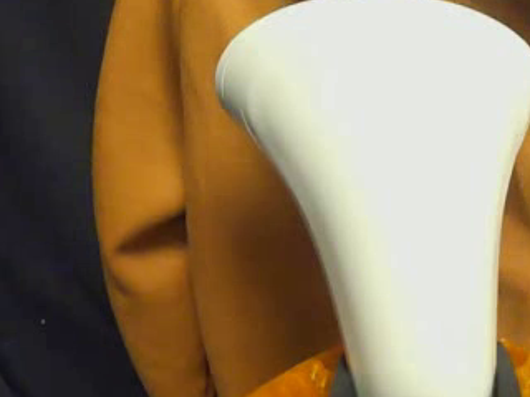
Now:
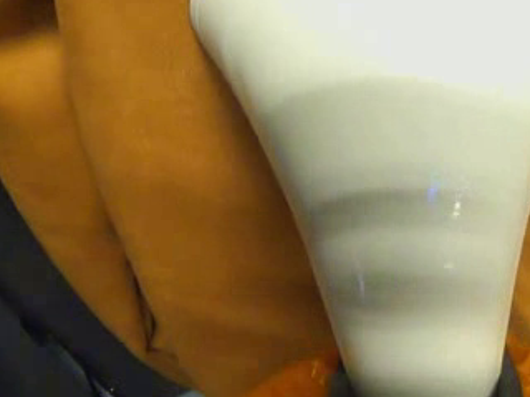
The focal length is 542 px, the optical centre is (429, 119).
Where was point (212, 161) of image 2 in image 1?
[282, 339]
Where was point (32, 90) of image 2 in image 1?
[161, 279]
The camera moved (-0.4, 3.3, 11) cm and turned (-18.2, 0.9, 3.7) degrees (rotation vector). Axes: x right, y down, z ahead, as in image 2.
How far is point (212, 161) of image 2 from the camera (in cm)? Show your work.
Match in image 1: (282, 339)
Lens distortion: too large to triangulate
Depth ≈ 15.8 cm
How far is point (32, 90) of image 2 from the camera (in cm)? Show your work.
Match in image 1: (161, 279)
Lens distortion: too large to triangulate
Depth ≈ 14.3 cm
